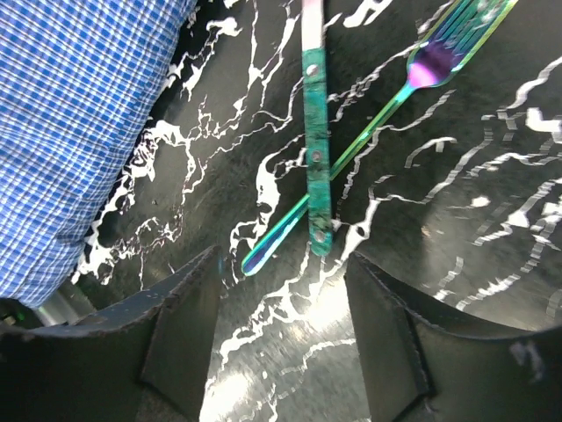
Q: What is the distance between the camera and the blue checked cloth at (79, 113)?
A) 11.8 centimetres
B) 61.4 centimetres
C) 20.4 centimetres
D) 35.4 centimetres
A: C
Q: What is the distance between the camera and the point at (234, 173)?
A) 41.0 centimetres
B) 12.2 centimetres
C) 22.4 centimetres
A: C
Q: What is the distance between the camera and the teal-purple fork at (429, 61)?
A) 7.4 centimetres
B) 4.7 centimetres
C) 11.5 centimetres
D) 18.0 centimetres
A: D
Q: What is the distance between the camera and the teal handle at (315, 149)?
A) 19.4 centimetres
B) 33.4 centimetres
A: A
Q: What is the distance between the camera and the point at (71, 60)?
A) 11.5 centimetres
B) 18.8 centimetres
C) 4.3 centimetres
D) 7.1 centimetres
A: B
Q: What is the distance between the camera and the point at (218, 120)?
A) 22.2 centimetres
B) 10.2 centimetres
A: A
